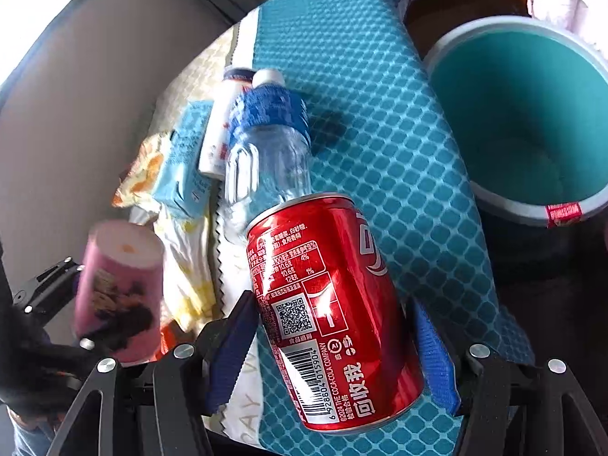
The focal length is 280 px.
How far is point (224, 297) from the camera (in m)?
0.24
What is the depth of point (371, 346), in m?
0.10
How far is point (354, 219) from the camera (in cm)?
11.7
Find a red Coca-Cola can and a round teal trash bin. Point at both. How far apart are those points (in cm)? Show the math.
Red Coca-Cola can: pixel (343, 350), depth ≈ 9.5 cm
Round teal trash bin: pixel (540, 115), depth ≈ 30.5 cm
Difference across the image ≈ 35.9 cm
Depth difference = 30.5 - 9.5 = 21.0 cm
Distance = √(difference across the image² + depth difference²) = √(35.9² + 21.0²) = 41.6 cm
